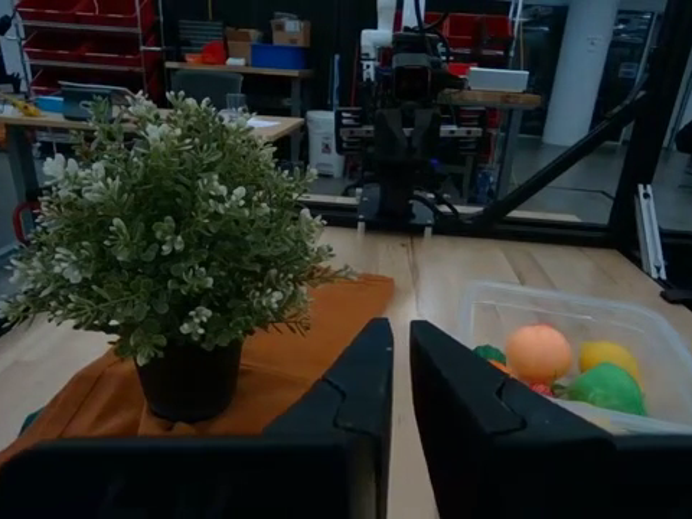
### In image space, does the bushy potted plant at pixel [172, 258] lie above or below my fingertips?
Above

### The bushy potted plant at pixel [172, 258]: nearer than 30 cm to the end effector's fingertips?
Yes

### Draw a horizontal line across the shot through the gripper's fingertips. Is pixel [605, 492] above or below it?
Below

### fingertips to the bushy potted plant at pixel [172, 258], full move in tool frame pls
Left: 10.9 cm, down: 2.5 cm and forward: 13.4 cm

